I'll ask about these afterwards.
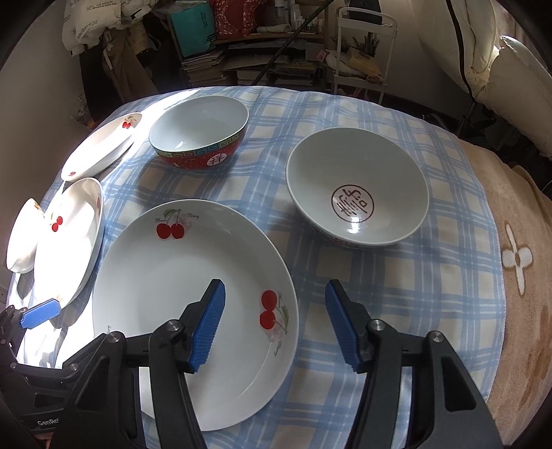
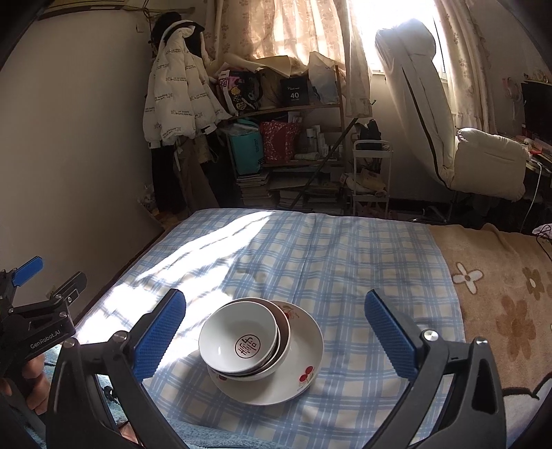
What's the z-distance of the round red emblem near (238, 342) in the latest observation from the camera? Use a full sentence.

The camera is separated from the round red emblem near (238, 342) in the latest observation by 11.4 in.

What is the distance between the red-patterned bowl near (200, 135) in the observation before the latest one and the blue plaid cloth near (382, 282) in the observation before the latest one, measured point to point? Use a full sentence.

The red-patterned bowl near (200, 135) in the observation before the latest one and the blue plaid cloth near (382, 282) in the observation before the latest one are 9.9 in apart.

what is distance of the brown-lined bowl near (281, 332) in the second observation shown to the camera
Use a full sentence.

The camera sees the brown-lined bowl near (281, 332) in the second observation shown at a depth of 10.3 in.

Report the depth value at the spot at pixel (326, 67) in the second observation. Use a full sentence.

The distance between the lens and the spot at pixel (326, 67) in the second observation is 33.4 in.

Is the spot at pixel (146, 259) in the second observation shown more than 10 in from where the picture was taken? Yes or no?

yes

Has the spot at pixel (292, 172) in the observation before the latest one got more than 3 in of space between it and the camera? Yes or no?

yes

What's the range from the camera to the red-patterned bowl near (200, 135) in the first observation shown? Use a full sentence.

From the lens, the red-patterned bowl near (200, 135) in the first observation shown is about 9.2 in away.

